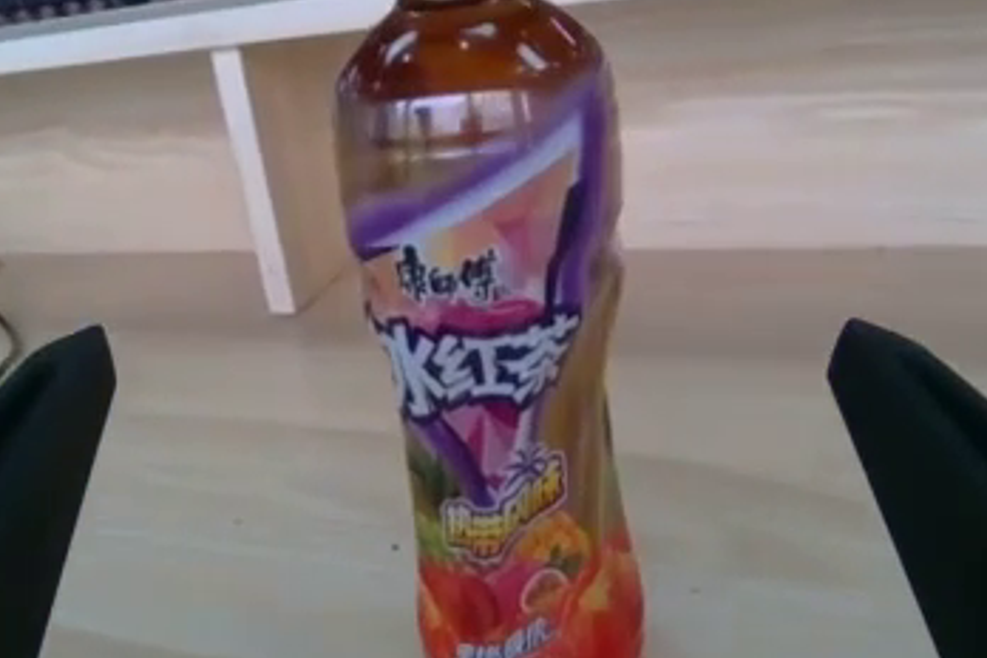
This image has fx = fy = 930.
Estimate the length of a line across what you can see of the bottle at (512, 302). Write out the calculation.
Physical size ≈ 5.7 cm
Endpoints: (367, 309), (619, 297)
Size in pixels = sqrt((619 - 367)^2 + (309 - 297)^2) = 252 px
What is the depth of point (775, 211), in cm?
48.9
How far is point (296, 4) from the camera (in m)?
0.444
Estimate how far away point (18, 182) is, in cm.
70.9
